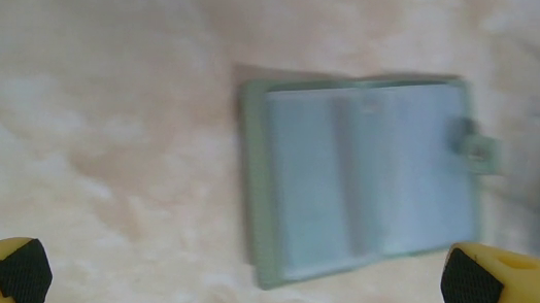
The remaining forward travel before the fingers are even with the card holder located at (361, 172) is 0.116 m.
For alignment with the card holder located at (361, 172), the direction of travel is right.
